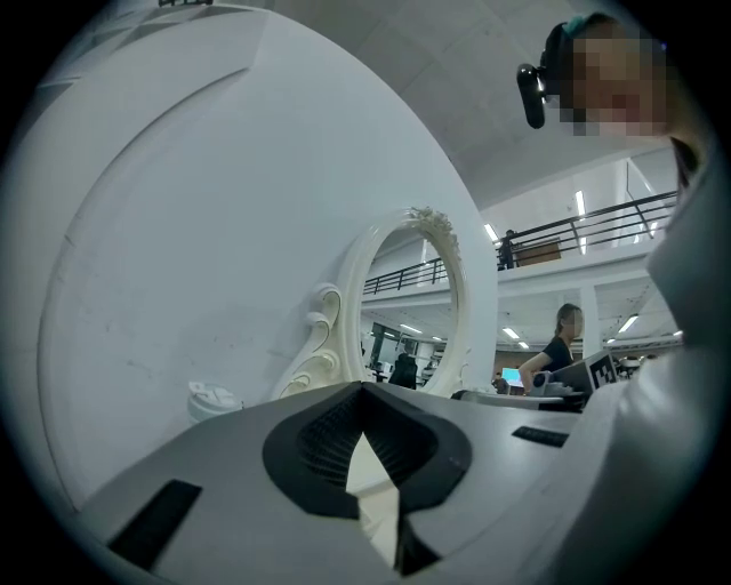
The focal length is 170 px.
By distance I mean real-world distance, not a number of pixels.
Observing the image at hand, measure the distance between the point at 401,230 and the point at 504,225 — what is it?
6.009m

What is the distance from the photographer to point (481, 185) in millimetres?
3797

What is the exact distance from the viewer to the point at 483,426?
4.8 centimetres

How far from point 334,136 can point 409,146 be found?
18.64 inches

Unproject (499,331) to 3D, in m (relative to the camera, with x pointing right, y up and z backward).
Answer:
(4.344, -1.315, -4.667)

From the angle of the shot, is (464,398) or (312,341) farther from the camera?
(312,341)

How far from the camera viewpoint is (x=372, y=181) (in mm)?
539

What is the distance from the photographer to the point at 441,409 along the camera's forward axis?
0.066 metres

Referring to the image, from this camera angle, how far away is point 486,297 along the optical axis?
0.947 m

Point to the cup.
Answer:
(211, 400)

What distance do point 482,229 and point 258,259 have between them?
1.427 meters

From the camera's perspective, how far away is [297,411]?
0.067m

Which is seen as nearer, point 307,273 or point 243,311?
point 243,311

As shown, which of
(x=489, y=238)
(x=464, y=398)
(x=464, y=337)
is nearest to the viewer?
(x=464, y=398)

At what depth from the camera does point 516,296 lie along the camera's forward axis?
2.598 metres

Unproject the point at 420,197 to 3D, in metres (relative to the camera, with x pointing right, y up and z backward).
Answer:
(0.246, 0.419, -0.688)

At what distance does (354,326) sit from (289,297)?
0.510 feet

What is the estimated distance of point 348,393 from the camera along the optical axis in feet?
0.305
